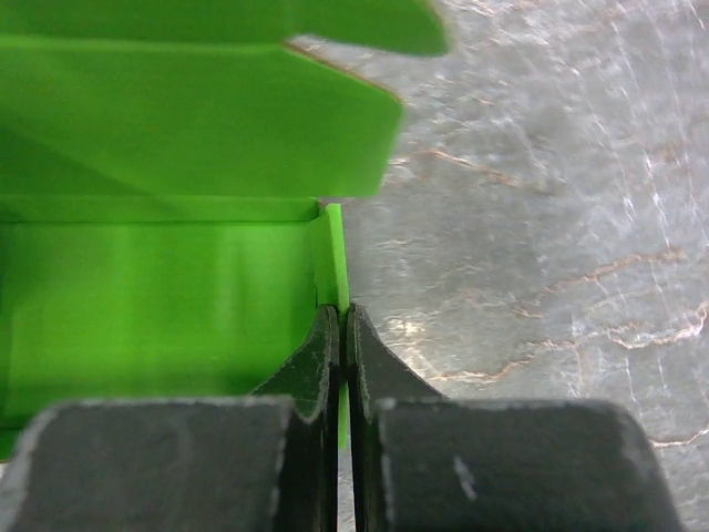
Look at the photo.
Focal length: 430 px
(1) In the actual world, the point at (x=213, y=194) is how far from the point at (x=654, y=439)? Tell me briefly.
Solution: About 18.5 cm, straight-line.
(2) the point at (x=460, y=327) further than 40 cm from cam
Solution: Nope
(3) Distance between the point at (x=460, y=327) and the point at (x=584, y=313) please
Tell me briefly.
Solution: My estimate is 5.0 cm.
(4) Depth of the point at (x=213, y=194) from the viewer? Tell me briefly.
Solution: Somewhere near 12.8 cm.
(5) Let me know the depth of the point at (x=283, y=340). Tell me briefly.
Solution: 15.6 cm.
(6) What's the range from the camera to the point at (x=654, y=439)? Tell me briefly.
Solution: Looks like 16.6 cm.
